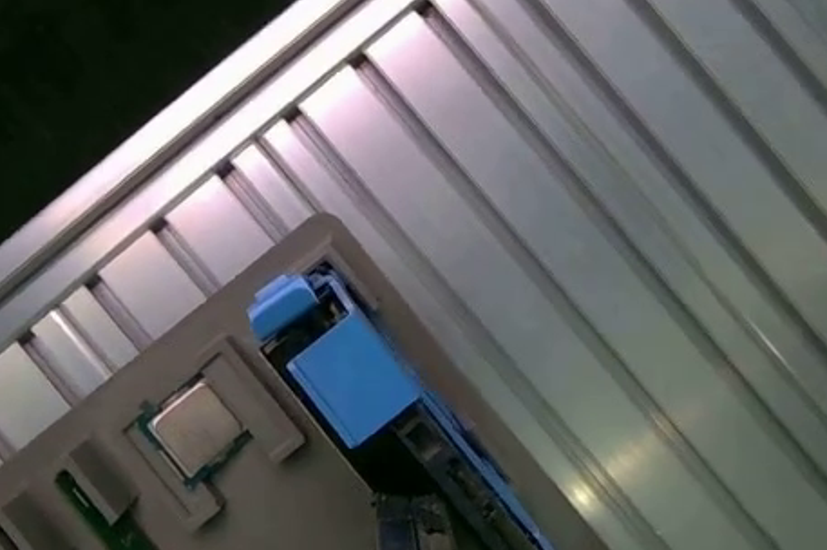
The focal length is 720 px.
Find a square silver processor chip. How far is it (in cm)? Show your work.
Pixel: (194, 426)
Opposite edges: (173, 398), (218, 458)
Size in pixels = sqrt((218 - 173)**2 + (458 - 398)**2) = 75 px
Real size ~ 3.3 cm
Distance = focal length * real size / size in pixels = 720 * 3.3 / 75 = 31.7 cm
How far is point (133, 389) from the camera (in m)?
0.317
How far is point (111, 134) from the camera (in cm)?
111.4
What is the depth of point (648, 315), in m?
0.332
